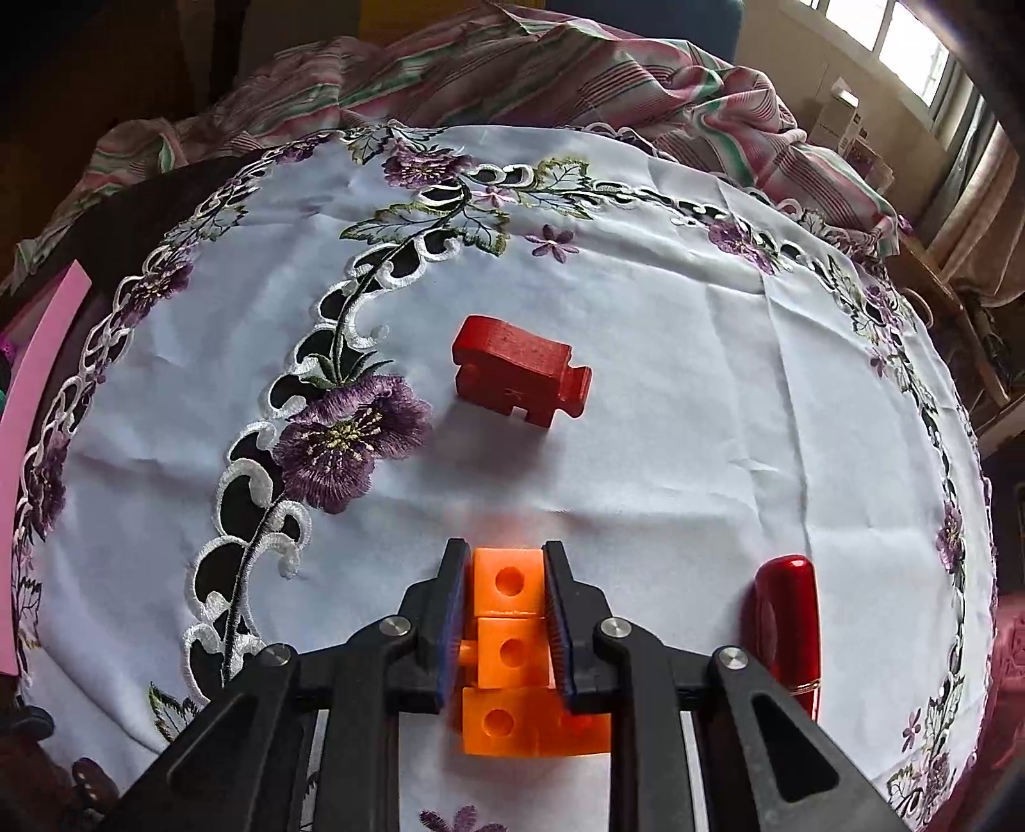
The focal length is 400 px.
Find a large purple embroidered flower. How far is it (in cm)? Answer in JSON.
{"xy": [328, 448], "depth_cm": 13.3}
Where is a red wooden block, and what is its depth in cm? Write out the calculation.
Location: (510, 368)
Opposite edges: (452, 349), (585, 398)
Size in pixels = sqrt((585 - 452)^2 + (398 - 349)^2) = 142 px
Physical size ≈ 4.6 cm
Depth = focal length * physical size / size in pixels = 400 * 4.6 / 142 = 13.0 cm
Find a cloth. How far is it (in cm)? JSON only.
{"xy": [774, 406], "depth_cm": 16.2}
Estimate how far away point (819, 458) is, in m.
0.152
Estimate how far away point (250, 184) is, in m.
0.212
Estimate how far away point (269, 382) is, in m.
0.142
